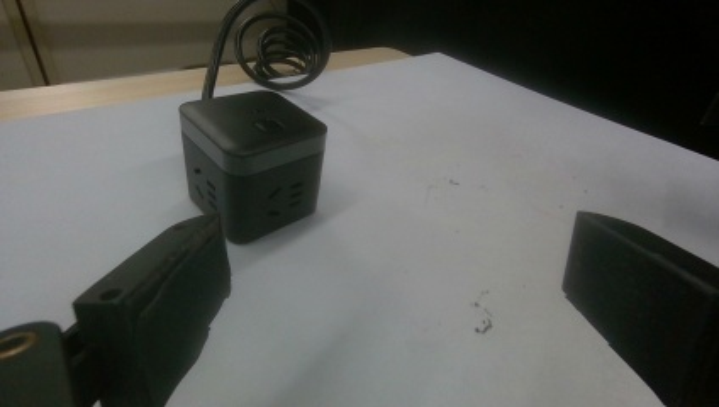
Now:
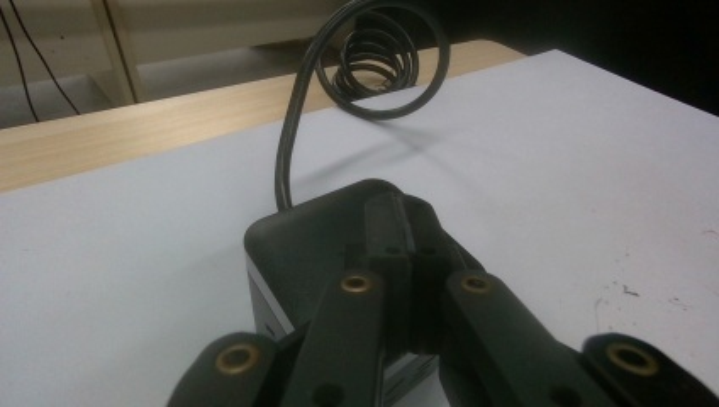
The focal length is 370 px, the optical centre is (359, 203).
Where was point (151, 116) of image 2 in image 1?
[96, 90]
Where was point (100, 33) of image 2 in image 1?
[19, 49]
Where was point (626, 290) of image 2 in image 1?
[451, 181]
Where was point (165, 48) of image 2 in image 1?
[93, 67]
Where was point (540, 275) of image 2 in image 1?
[393, 174]
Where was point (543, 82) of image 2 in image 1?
[422, 72]
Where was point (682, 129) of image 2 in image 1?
[519, 103]
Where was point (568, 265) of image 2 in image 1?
[415, 170]
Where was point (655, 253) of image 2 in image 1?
[477, 165]
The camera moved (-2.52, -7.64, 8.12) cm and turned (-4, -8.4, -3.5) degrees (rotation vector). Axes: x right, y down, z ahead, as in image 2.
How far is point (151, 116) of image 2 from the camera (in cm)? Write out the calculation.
Same point in image 1: (96, 90)
Lens distortion: small
With the camera's turn undone = (96, 90) rotated by (4, 8.4, 3.5) degrees = (173, 59)
Parallax in y = 59 - 116 = -57 px
Pixels from centre = 59 - 203 = -144 px
Depth = (focal length * move down - pixels from centre * move ahead) / parallax = (370 * (-7.64) - (-144) * 8.12) / (-57) = (-2826.8 - (-1169.28)) / (-57) = -1657.52 / (-57) = 29.1 cm
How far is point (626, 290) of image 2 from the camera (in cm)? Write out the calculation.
Same point in image 1: (451, 181)
Lens distortion: small
With the camera's turn undone = (451, 181) rotated by (4, 8.4, 3.5) degrees = (514, 161)
Parallax in y = 161 - 290 = -129 px
Pixels from centre = 161 - 203 = -42 px
Depth = (focal length * move down - pixels from centre * move ahead) / parallax = (370 * (-7.64) - (-42) * 8.12) / (-129) = (-2826.8 - (-341.04)) / (-129) = -2485.76 / (-129) = 19.3 cm
